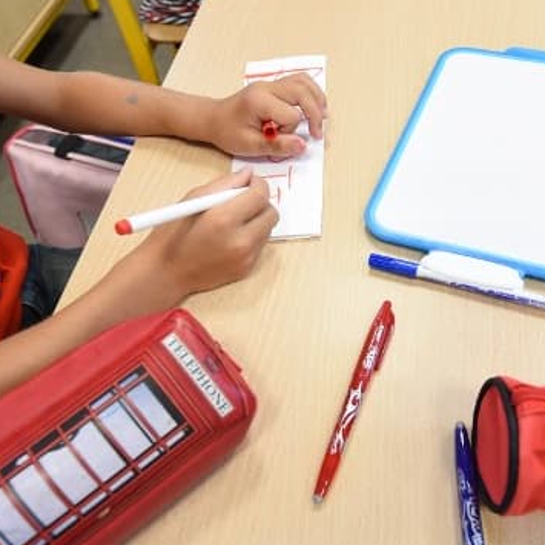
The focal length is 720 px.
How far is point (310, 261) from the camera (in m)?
0.535
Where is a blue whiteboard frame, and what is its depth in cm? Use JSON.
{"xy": [490, 257], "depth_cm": 51.1}
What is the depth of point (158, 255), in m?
0.519
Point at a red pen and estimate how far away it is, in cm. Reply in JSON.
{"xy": [355, 395], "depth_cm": 46.4}
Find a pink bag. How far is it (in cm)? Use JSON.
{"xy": [63, 180], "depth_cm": 76.2}
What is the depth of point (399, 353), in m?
0.488
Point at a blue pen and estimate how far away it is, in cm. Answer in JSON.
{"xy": [469, 281], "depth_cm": 50.4}
